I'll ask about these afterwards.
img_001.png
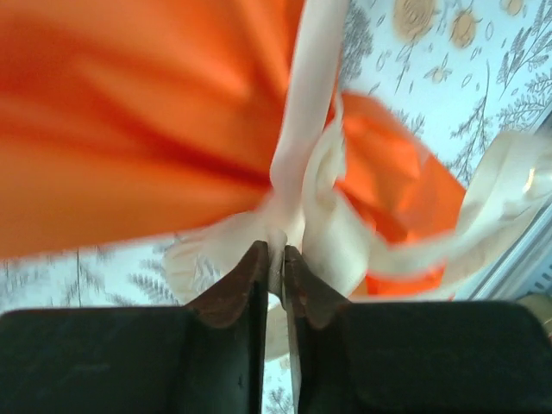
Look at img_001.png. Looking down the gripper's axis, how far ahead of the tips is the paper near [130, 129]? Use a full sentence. Along the gripper's pointing direction, the paper near [130, 129] lies ahead of the fingertips by 0.034 meters.
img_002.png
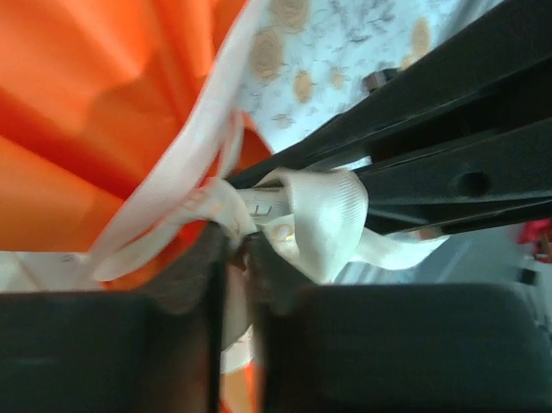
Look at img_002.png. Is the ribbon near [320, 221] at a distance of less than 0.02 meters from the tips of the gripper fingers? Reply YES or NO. NO
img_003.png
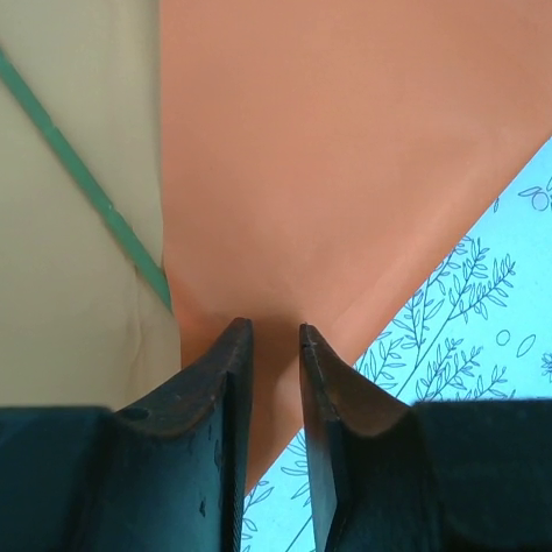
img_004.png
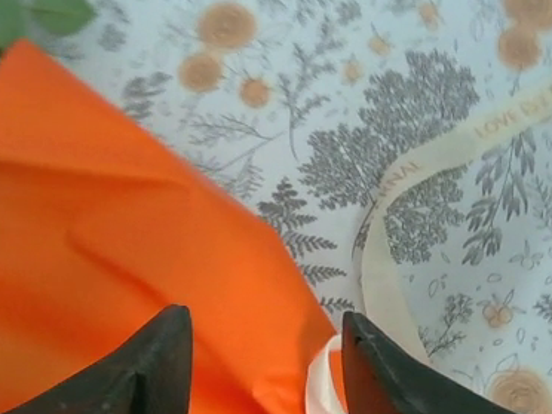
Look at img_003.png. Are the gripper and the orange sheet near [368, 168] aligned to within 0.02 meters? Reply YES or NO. NO
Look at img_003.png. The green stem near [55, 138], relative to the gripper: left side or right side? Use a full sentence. Measured against the claw, the green stem near [55, 138] lies left.
